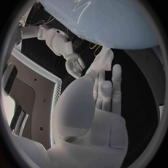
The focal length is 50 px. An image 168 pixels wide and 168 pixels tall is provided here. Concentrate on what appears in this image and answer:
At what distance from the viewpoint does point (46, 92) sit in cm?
98.6

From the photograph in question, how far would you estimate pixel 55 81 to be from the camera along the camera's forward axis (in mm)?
1272

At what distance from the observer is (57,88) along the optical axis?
1.27 meters

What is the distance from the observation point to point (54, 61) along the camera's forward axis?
1.01 m

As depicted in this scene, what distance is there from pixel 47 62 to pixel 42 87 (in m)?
0.54

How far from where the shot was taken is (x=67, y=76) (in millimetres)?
1201

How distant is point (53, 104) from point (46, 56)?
99.0 cm

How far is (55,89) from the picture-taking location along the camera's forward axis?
1213 mm

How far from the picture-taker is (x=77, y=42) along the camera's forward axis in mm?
859

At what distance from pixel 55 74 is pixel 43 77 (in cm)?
36.9

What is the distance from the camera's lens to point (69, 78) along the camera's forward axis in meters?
1.12

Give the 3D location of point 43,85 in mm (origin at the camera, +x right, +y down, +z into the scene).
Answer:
(-1062, 30, 952)

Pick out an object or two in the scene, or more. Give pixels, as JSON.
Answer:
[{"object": "mask", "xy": [102, 61]}, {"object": "balloon", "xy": [105, 21]}]

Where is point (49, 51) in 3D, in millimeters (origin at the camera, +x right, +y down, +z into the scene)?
(-799, -596, 815)

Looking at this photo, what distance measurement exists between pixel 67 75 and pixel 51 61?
21.23 inches

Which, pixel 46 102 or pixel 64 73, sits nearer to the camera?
pixel 46 102
